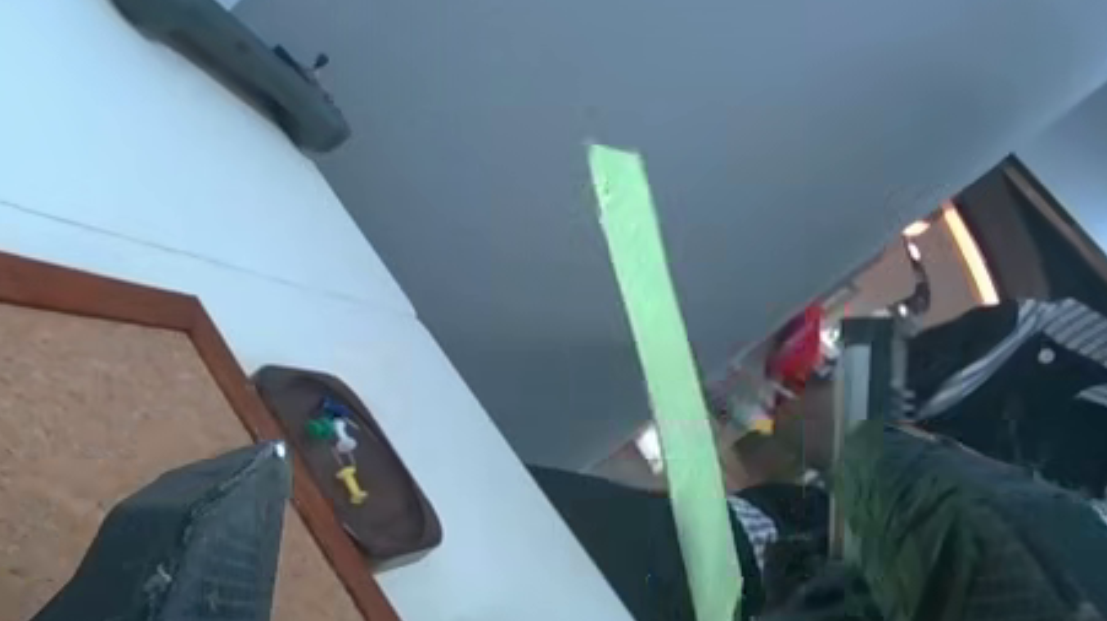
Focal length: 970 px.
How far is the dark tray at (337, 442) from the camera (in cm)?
39.2
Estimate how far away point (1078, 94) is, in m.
0.92
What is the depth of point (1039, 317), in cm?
93.7
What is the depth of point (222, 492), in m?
0.08
